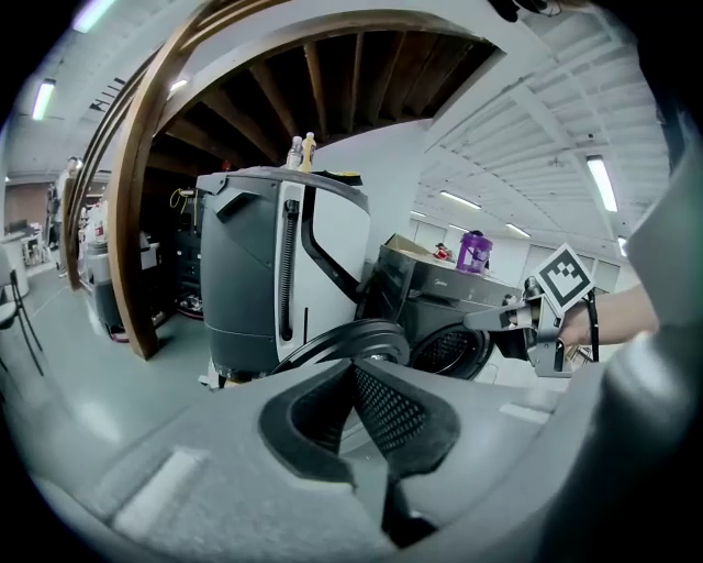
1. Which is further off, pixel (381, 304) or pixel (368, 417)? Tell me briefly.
Pixel (381, 304), it's more distant.
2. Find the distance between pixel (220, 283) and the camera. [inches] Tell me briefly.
19.8 inches, roughly.
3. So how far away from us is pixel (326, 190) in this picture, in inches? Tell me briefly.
Somewhere near 20.0 inches.
